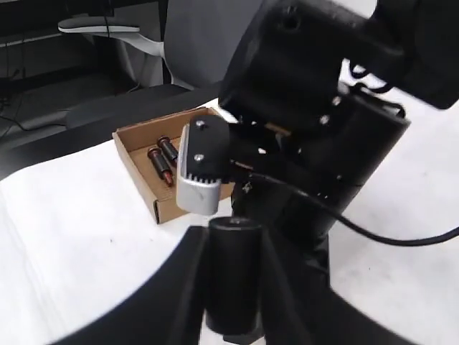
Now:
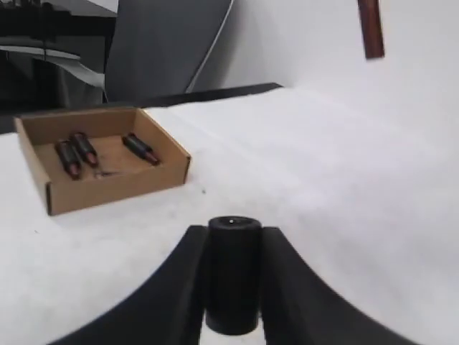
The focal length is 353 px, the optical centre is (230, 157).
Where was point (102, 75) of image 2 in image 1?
[161, 43]
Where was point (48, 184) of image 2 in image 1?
[155, 202]
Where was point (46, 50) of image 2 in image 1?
[108, 27]
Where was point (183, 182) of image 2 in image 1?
hidden
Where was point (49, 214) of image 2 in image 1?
[158, 223]
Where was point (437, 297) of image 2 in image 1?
out of view
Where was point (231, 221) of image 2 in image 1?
on the gripper
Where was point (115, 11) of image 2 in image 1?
out of view
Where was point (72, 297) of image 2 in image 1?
hidden
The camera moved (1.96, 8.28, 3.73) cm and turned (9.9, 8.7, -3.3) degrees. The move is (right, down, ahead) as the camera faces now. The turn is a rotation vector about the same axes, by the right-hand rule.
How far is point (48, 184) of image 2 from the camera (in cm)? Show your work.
In image 1: (155, 202)
Lens distortion: small
Corrected for the turn = (155, 202) rotated by (-9.9, -8.7, 3.3) degrees = (88, 263)
Parallax in y = 263 - 184 = 79 px
Pixels from centre = 263 - 157 = 106 px
Depth = (focal length × move down - pixels from centre × move ahead) / parallax = (353 × 8.28 - 106 × 3.73) / 79 = (2922.84 - 395.38) / 79 = 2527.46 / 79 = 32.0 cm
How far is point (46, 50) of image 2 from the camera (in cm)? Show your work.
In image 1: (108, 27)
Lens distortion: small
Corrected for the turn = (108, 27) rotated by (-9.9, -8.7, 3.3) degrees = (58, 79)
Parallax in y = 79 - 50 = 29 px
Pixels from centre = 79 - 157 = -78 px
Depth = (focal length × move down - pixels from centre × move ahead) / parallax = (353 × 8.28 - (-78) × 3.73) / 29 = (2922.84 - (-290.94)) / 29 = 3213.78 / 29 = 110.8 cm
